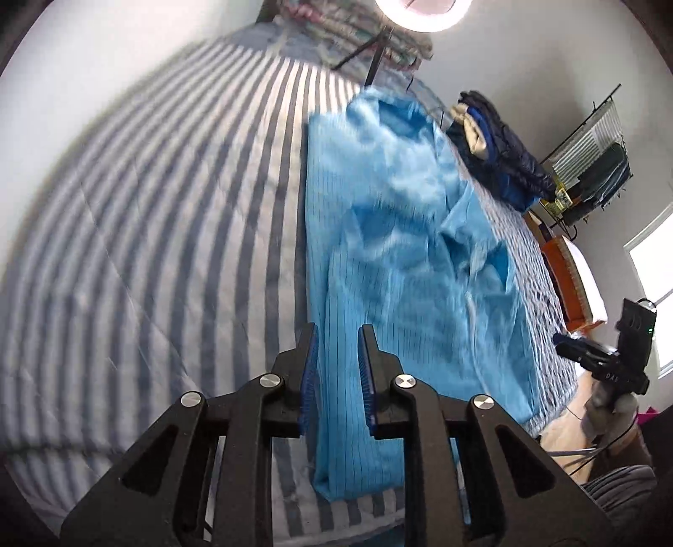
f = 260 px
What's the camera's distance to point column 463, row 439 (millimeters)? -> 60
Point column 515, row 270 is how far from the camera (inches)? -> 16.7
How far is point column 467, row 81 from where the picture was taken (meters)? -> 1.424
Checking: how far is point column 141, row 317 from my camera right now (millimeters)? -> 128
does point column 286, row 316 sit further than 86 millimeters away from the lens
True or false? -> true
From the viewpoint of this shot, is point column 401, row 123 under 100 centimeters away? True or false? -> true
